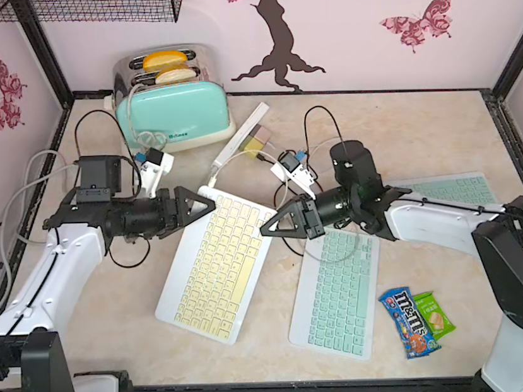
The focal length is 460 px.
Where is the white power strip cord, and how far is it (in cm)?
(27, 188), 105.8 cm
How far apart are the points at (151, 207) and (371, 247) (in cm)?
46.7
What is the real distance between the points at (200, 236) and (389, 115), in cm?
63.8
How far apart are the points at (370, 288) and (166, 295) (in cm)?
38.9
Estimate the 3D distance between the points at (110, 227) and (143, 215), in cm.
9.7
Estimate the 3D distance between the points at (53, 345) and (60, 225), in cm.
19.6
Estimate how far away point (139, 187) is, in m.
0.734
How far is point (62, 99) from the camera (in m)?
1.237
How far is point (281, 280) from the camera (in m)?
0.910
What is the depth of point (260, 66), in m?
1.214
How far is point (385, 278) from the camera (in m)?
0.908
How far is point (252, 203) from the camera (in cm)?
79.6
